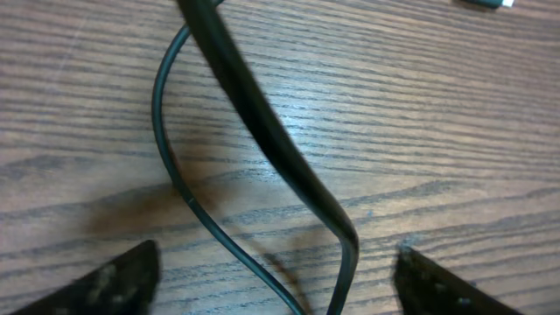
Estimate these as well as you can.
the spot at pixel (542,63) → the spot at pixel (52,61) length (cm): 24.7
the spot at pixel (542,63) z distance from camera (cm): 16.1
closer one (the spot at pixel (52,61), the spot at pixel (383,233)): spot at pixel (52,61)
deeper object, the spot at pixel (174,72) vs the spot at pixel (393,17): spot at pixel (393,17)
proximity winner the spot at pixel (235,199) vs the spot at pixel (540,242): spot at pixel (235,199)
